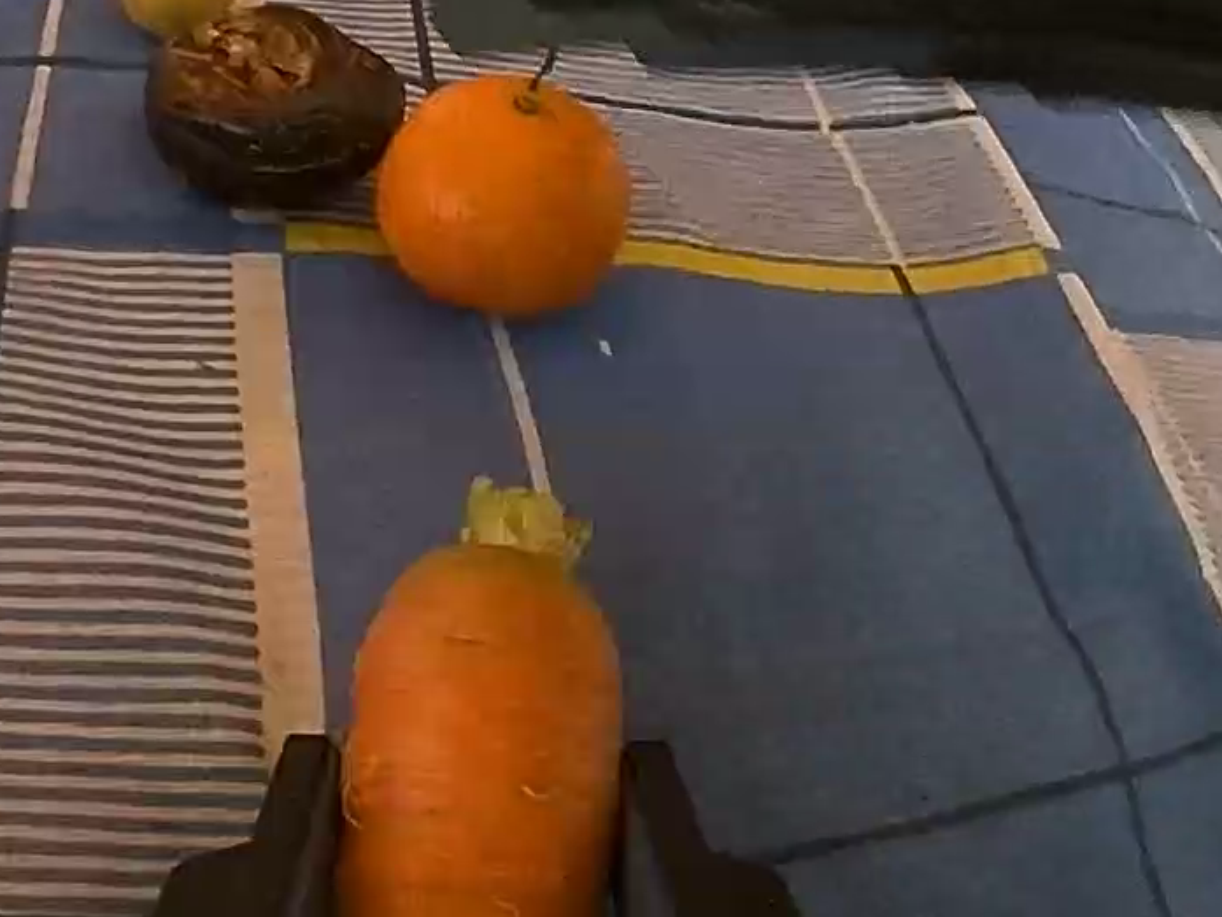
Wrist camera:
A grasp on the orange at (x=502, y=195) requires a jaw opening of about 4 cm.
The orange at (x=502, y=195) appears at a camera distance of 16 cm.
The carrot at (x=483, y=677) and the orange at (x=502, y=195) sit about 8 cm from each other.
